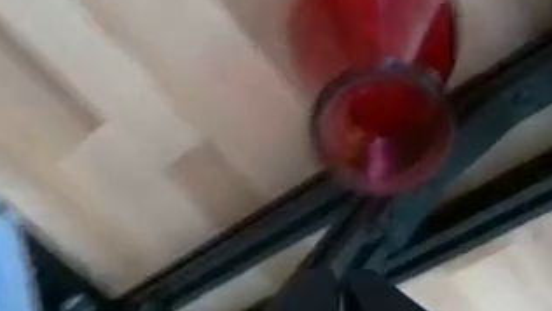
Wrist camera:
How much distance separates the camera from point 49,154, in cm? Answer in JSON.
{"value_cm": 31.3}
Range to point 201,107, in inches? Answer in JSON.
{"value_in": 11.3}
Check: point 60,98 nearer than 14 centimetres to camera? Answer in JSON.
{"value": false}
